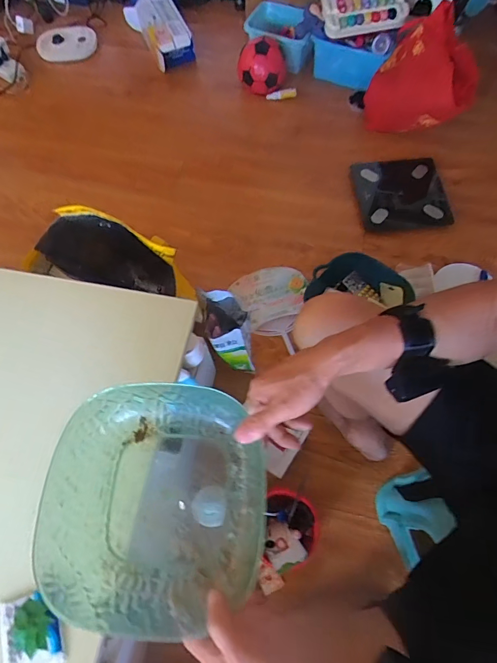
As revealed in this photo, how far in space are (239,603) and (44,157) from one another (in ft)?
4.671

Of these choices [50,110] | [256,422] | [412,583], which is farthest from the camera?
[50,110]

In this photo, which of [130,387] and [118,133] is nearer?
[130,387]

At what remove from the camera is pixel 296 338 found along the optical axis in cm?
55.8

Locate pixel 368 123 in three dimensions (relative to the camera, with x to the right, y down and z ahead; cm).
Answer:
(39.7, -68.9, 130.7)

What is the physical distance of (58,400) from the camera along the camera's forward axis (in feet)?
1.987

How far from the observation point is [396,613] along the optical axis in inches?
21.43

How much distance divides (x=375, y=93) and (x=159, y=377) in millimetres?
1127

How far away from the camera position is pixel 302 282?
1074mm

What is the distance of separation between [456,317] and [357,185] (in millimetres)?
880

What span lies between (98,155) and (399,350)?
1.243 meters

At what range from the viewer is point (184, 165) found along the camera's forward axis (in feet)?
4.052

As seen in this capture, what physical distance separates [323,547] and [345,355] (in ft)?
1.957

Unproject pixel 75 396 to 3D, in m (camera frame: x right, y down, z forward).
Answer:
(-0.270, 0.101, 0.616)

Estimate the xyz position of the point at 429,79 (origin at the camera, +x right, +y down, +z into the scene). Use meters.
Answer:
(0.574, -0.799, 1.247)

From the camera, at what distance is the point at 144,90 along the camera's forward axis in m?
1.361

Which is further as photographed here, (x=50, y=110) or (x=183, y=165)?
(x=50, y=110)

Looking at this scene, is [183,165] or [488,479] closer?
[488,479]

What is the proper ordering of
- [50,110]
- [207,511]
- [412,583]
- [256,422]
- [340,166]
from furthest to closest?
[50,110] > [340,166] > [412,583] > [207,511] > [256,422]

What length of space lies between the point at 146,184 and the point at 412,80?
0.895 metres

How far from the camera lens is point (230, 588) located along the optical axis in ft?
1.322

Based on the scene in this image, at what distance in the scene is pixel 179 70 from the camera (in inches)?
55.46

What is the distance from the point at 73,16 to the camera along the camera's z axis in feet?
5.382
